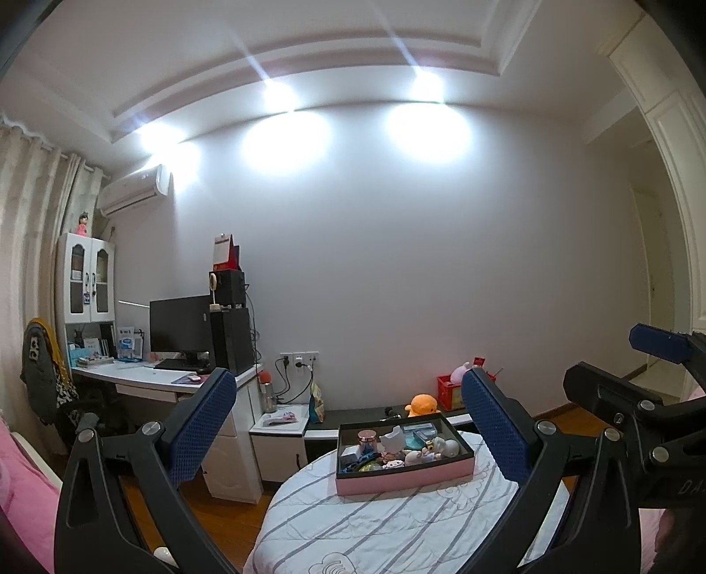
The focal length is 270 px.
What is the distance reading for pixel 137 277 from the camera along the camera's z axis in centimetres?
170.6

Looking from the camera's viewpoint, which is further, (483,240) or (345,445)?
(483,240)

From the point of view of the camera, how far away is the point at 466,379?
0.329ft

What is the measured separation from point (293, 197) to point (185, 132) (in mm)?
1207

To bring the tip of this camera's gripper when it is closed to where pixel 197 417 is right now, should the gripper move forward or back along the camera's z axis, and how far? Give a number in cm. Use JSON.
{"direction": "back", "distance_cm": 5.1}

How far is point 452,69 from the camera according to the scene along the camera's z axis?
1.30 meters

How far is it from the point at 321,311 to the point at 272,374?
0.51m

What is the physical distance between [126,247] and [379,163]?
7.028ft

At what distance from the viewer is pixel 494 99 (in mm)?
1547

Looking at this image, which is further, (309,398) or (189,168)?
(189,168)

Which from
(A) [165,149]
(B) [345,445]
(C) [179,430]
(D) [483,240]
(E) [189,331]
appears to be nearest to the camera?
(C) [179,430]

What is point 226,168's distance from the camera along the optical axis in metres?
1.72

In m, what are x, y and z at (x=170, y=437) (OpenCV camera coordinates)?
(-0.057, 0.048, 0.065)

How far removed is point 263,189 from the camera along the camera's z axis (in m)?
1.69

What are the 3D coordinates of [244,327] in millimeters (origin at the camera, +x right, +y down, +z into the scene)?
(-588, 213, 1486)

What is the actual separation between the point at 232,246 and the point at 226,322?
17.51 inches

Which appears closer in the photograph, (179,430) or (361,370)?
(179,430)

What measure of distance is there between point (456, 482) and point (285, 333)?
1362 mm

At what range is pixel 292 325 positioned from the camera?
1624mm

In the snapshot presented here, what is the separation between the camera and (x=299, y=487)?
0.44 metres

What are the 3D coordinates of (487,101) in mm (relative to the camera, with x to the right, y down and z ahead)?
(1145, -1535, 1587)

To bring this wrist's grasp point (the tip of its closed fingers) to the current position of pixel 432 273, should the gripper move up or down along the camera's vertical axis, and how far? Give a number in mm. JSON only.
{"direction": "up", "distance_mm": 142}

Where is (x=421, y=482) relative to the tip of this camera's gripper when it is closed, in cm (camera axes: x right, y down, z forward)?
(14.4, 33.4, 28.3)

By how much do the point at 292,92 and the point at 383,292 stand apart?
1.54 meters

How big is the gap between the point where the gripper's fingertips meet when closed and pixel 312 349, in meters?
1.53

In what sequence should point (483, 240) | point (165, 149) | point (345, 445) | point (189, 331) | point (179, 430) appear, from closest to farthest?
1. point (179, 430)
2. point (345, 445)
3. point (189, 331)
4. point (483, 240)
5. point (165, 149)

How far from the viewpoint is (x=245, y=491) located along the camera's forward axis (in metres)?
1.07
